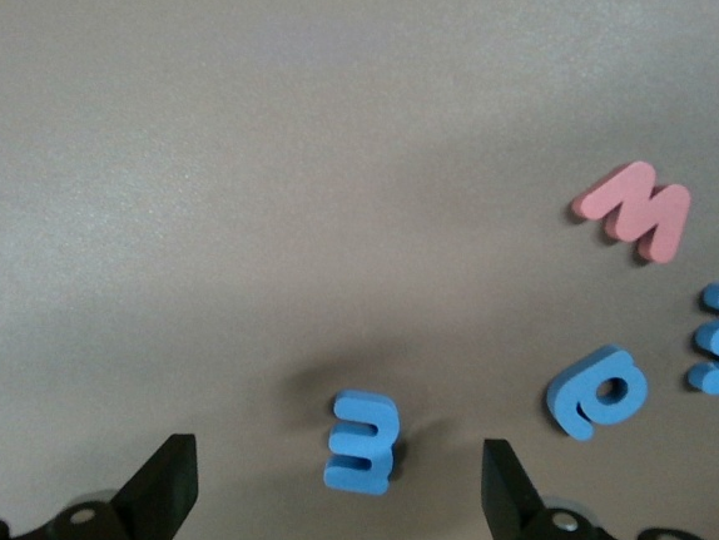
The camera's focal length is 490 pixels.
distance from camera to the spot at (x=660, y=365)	17.0cm
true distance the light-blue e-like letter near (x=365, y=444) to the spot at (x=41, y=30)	17.7cm
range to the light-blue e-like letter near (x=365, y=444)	17.4cm
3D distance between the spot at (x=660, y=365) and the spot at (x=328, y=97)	15.0cm
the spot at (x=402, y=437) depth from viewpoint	18.0cm
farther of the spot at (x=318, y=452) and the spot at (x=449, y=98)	The spot at (x=318, y=452)
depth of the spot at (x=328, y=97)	16.1cm
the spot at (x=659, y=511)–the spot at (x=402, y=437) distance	10.3cm
